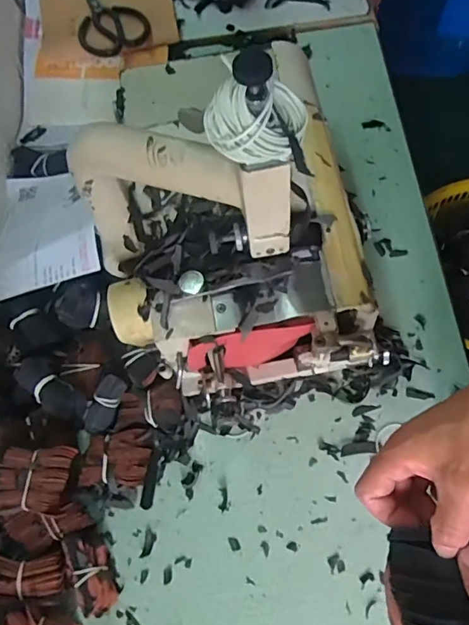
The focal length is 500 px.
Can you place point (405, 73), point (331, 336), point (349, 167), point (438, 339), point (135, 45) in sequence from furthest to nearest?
point (405, 73), point (135, 45), point (349, 167), point (438, 339), point (331, 336)

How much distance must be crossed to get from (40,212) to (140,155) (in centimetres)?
28.7

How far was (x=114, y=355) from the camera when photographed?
0.584 meters

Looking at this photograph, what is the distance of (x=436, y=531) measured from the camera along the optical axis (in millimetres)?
299

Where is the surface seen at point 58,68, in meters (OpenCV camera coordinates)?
(-0.257, -0.356, 0.771)

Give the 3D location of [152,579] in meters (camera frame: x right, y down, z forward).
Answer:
(-0.087, 0.281, 0.509)

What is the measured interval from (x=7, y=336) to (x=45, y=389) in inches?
2.98

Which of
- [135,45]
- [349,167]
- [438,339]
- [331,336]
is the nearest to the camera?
[331,336]

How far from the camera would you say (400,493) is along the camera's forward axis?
346mm

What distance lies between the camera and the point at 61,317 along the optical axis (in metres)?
0.580

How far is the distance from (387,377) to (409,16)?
1406mm

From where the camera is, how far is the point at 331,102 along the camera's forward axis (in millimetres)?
728

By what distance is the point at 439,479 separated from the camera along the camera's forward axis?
11.92 inches

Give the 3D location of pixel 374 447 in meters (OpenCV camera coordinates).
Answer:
(0.158, 0.153, 0.543)

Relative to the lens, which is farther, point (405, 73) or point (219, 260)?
point (405, 73)

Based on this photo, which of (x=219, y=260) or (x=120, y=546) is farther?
(x=120, y=546)

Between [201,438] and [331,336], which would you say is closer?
[331,336]

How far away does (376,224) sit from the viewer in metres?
0.651

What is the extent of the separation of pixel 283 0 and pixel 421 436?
0.750 meters

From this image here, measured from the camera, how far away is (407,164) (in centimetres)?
67.9

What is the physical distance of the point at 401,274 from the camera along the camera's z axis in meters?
0.622

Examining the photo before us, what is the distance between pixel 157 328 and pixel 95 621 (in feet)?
1.021

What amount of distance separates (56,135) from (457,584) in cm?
71.9
